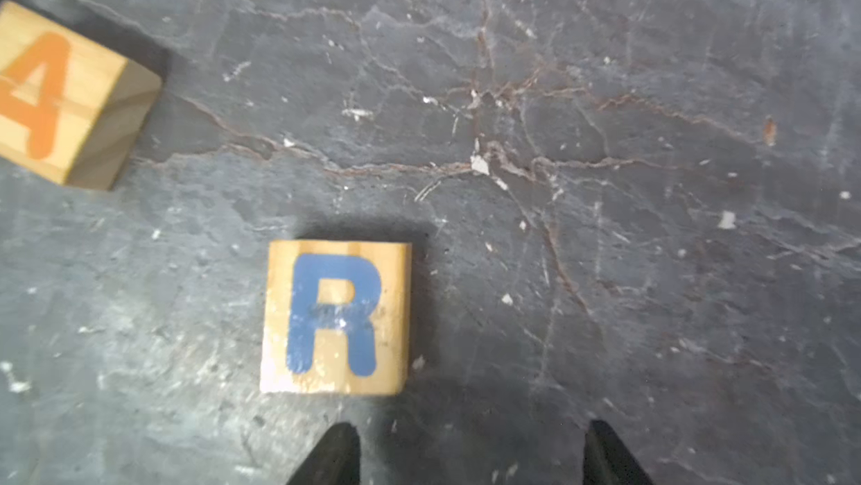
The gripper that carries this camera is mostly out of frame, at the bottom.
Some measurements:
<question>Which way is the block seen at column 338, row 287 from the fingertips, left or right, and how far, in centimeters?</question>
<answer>Close to 3.0 centimeters to the left.</answer>
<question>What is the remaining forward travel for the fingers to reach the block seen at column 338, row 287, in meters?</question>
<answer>The block seen at column 338, row 287: 0.018 meters.</answer>
